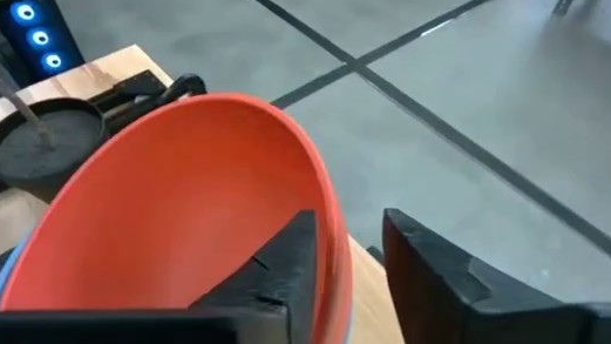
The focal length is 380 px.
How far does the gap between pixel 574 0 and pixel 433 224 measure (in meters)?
1.937

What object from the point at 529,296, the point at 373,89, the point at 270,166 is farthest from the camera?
the point at 373,89

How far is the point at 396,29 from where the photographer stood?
219.0 cm

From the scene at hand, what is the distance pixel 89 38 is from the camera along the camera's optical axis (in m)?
2.124

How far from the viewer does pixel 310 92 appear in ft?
6.150

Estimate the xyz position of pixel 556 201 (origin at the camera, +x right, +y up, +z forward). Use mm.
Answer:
(1010, -118, 1488)

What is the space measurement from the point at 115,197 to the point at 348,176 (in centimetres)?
141.0

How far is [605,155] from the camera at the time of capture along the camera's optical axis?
1623 mm

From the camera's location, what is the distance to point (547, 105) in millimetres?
1815

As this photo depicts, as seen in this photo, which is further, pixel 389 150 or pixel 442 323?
pixel 389 150

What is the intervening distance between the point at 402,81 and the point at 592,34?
1.278 metres

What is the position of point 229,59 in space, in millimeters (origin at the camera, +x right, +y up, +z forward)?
(-397, 588, 2016)

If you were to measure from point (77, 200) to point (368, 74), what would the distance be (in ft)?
6.237

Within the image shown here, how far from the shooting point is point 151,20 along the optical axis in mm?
2233

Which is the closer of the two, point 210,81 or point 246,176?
point 246,176

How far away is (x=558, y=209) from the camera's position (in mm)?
1467

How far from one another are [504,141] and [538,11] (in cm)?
123.0

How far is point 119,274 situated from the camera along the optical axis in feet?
0.619

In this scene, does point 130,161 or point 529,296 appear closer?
point 529,296

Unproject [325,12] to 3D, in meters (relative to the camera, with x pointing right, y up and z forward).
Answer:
(0.121, 0.961, 2.295)

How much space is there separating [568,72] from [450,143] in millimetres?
906

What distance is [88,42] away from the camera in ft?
6.870

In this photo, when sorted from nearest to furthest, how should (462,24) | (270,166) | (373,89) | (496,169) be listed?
1. (270,166)
2. (496,169)
3. (373,89)
4. (462,24)
